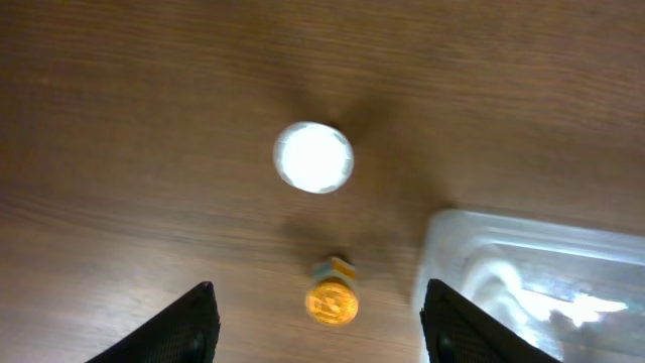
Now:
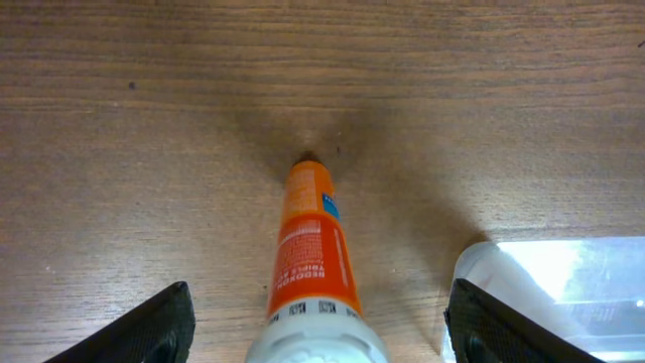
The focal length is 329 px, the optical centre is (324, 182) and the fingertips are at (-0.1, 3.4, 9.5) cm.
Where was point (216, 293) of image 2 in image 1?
[246, 216]
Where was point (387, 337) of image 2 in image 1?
[370, 281]
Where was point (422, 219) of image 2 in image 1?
[408, 184]
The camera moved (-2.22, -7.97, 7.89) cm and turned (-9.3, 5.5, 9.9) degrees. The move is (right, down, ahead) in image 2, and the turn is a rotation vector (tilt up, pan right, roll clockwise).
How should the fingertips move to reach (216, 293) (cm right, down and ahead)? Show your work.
Match in image 1: (246, 216)
Lens distortion: small
With the camera's turn undone = (246, 216) rotated by (9.3, -5.5, -9.9) degrees = (215, 179)
Shift in y = 179 - 293 = -114 px
Pixels from centre = 179 - 182 = -3 px
Depth = (focal length × move down - pixels from centre × move ahead) / shift = (329 × (-7.97) - (-3) × 7.89) / (-114) = (-2622.13 - (-23.67)) / (-114) = -2598.46 / (-114) = 22.8 cm
Right of the camera = (x - centre x) × depth / focal length = (216 - 324) × 22.8 / 329 = -7.5 cm
Down from the camera = (y - centre y) × depth / focal length = (293 - 182) × 22.8 / 329 = 7.7 cm
From the fingertips = (right, down, depth) - fingertips = (-7.5, 7.7, 22.8) - (-0.1, 3.4, 9.5) = (-7.4, 4.3, 13.3) cm
Between the fingers? no
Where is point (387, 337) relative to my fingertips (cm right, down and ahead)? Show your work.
Match in image 1: (370, 281)
Lens distortion: small
With the camera's turn undone = (370, 281) rotated by (9.3, -5.5, -9.9) degrees = (348, 218)
Shift in y = 218 - 337 = -119 px
Pixels from centre = 218 - 182 = 36 px
Depth = (focal length × move down - pixels from centre × move ahead) / shift = (329 × (-7.97) - 36 × 7.89) / (-119) = (-2622.13 - 284.04) / (-119) = -2906.17 / (-119) = 24.4 cm
Right of the camera ≈ 4.8 cm
Down from the camera ≈ 11.6 cm
From the fingertips = (right, down, depth) - fingertips = (4.8, 11.6, 24.4) - (-0.1, 3.4, 9.5) = (4.9, 8.2, 14.9) cm
Between the fingers? no
